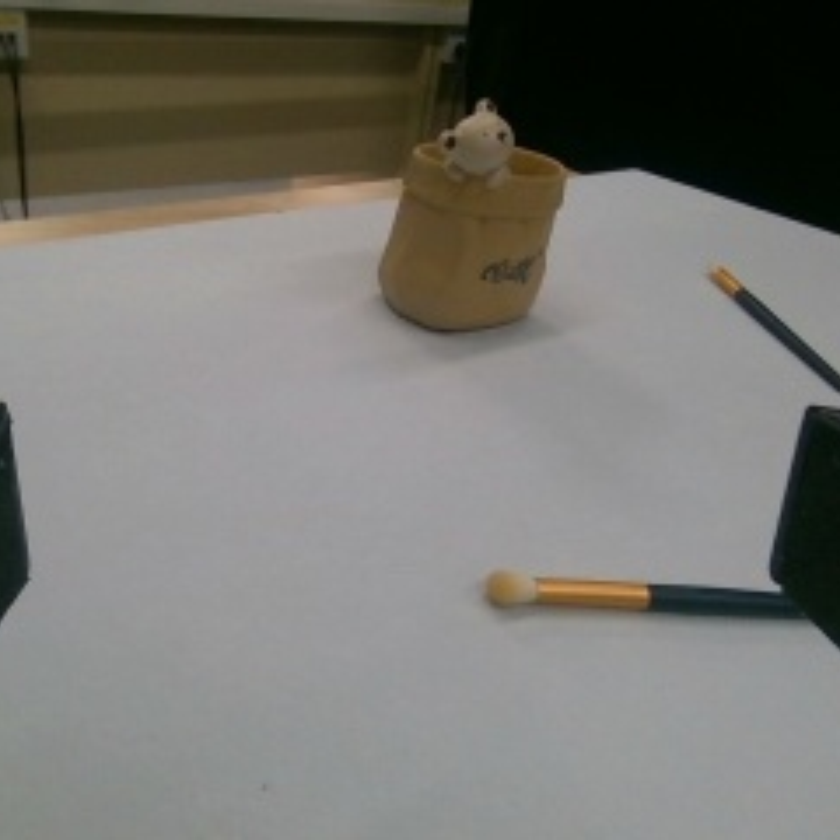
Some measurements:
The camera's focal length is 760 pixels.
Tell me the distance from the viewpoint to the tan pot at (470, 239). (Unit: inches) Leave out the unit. 13.9
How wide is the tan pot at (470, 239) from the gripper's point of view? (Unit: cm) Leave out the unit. 7.3
